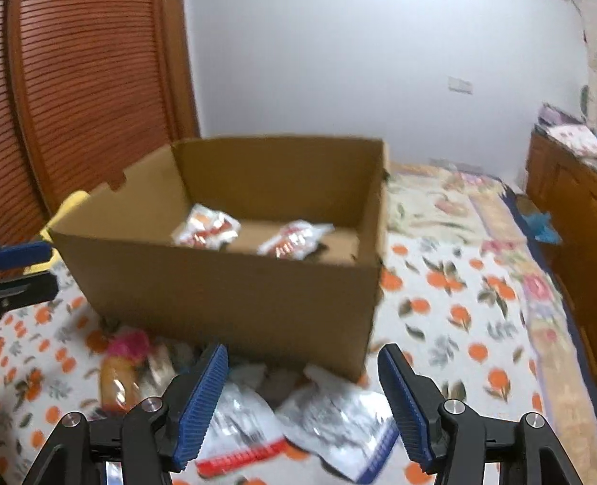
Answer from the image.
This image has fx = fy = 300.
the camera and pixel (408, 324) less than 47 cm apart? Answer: Yes
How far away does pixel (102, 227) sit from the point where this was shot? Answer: 28.2 cm
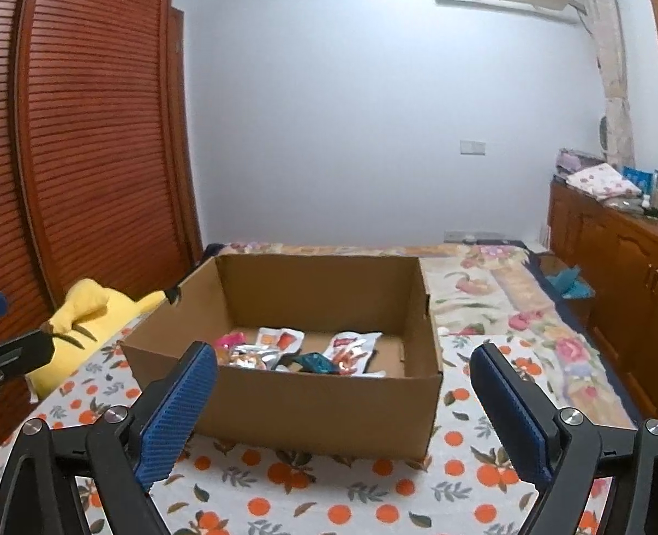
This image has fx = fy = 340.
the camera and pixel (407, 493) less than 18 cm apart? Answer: No
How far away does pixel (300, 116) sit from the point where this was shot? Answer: 197.0 cm
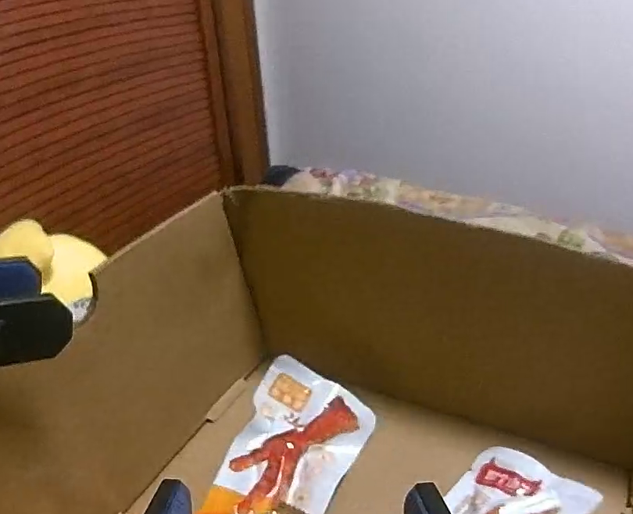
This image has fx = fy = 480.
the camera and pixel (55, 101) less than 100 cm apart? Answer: Yes
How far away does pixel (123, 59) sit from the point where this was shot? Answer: 88.7 cm
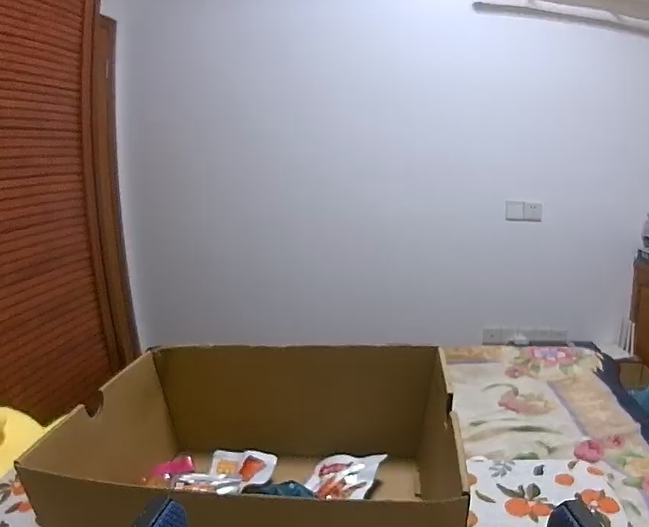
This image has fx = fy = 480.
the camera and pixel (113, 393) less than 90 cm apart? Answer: Yes
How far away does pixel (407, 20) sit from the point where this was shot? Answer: 195.0 cm
